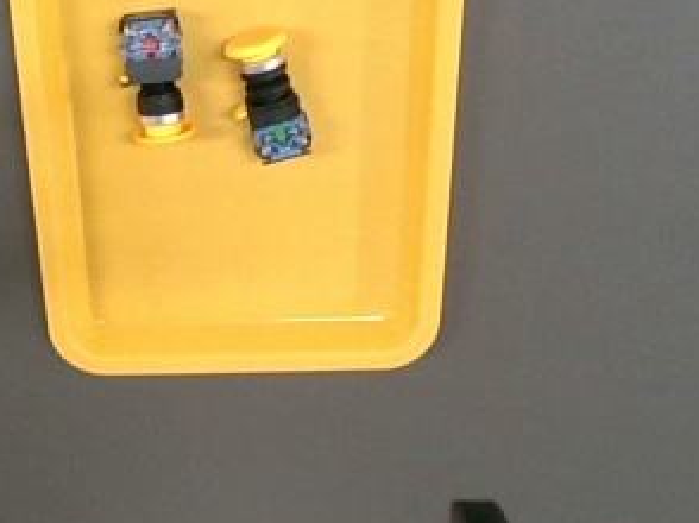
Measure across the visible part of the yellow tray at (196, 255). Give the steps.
Real span ≈ 26.4 cm
Edges: (24, 121), (455, 111)
Span in the image = √((455 - 24)² + (121 - 111)²) = 431 px
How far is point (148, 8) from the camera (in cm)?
56.7
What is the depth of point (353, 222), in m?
0.623
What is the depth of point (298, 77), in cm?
58.4
